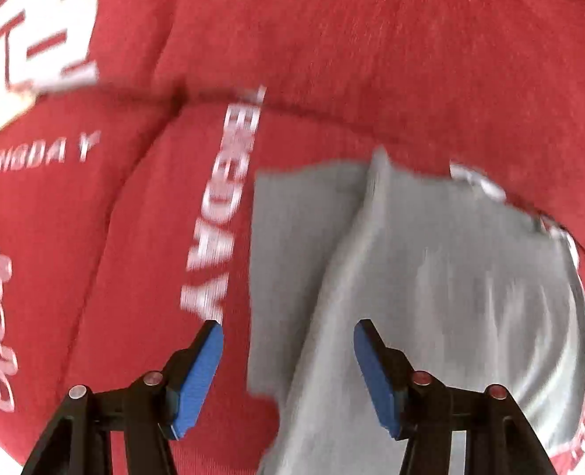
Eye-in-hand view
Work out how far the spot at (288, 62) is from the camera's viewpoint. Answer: It's about 18.5 centimetres away.
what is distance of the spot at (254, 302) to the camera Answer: That's 17.1 centimetres.
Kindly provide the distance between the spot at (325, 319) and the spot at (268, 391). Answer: Around 6.3 centimetres.
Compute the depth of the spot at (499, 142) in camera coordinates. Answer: Close to 18.7 centimetres.
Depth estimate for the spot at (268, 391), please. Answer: The spot at (268, 391) sits about 15.8 centimetres away.
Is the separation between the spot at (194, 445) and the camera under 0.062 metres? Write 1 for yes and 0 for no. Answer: 0
